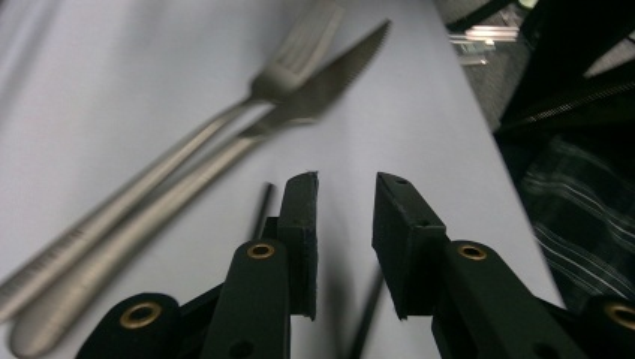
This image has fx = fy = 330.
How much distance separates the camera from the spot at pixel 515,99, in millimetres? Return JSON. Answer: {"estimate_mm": 370}
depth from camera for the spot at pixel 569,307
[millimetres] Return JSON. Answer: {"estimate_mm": 189}
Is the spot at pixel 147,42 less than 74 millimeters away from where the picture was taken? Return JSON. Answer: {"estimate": false}
